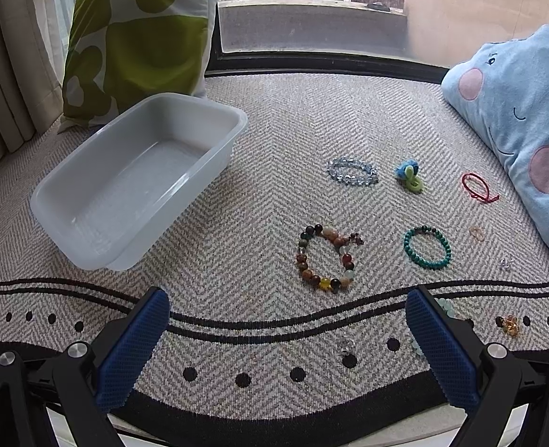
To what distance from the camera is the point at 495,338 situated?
0.771ft

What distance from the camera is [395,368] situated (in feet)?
0.77

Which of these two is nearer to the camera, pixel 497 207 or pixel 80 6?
pixel 497 207

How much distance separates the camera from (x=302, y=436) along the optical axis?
0.20m

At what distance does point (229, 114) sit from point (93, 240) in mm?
250

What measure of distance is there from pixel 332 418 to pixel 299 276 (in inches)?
5.87

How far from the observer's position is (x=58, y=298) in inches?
11.00

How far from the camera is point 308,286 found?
0.29m

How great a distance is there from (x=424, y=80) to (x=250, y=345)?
27.97 inches

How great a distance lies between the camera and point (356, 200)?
14.35 inches

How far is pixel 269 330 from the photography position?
0.27 meters

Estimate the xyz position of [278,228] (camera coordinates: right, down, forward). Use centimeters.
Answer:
(0.5, 0.6, 34.0)

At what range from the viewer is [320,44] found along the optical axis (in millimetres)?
609

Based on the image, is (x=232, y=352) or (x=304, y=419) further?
(x=232, y=352)

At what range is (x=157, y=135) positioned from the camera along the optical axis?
0.45m

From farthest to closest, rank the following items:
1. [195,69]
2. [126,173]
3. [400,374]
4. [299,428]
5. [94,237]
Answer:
[195,69], [126,173], [94,237], [400,374], [299,428]

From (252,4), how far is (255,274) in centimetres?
60.5

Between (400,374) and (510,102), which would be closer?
(400,374)

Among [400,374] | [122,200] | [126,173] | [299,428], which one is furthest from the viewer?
[126,173]

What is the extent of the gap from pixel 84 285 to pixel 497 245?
53.1 cm

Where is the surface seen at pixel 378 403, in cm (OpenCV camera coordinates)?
(9.1, 16.4, 21.5)

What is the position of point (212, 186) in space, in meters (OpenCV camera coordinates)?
(-0.084, -0.050, 0.385)

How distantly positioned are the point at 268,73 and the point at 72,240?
531mm
